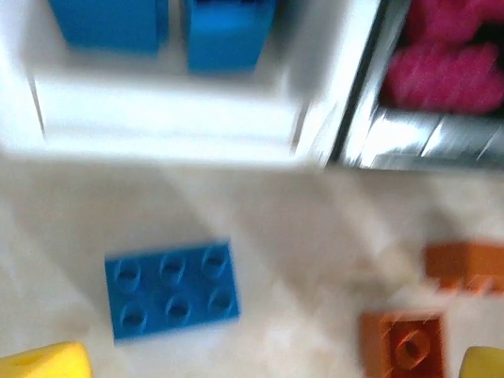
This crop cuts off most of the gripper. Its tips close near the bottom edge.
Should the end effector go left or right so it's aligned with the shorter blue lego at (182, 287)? That's left.
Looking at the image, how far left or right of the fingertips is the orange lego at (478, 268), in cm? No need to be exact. That's 9 centimeters to the right.
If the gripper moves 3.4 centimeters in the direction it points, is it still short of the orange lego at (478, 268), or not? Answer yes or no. Yes
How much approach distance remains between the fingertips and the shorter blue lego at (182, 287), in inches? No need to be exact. Estimated 2 inches.
